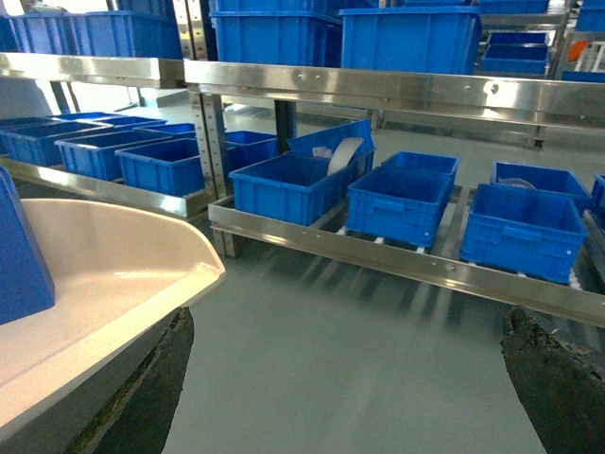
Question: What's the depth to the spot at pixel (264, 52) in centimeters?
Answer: about 121.3 centimetres

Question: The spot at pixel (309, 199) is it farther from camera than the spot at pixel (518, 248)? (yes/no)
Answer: yes

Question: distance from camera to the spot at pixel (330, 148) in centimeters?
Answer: about 181.1 centimetres

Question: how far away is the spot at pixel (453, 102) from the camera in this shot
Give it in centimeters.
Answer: about 88.7 centimetres

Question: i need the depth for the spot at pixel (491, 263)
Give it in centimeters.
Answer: about 102.9 centimetres

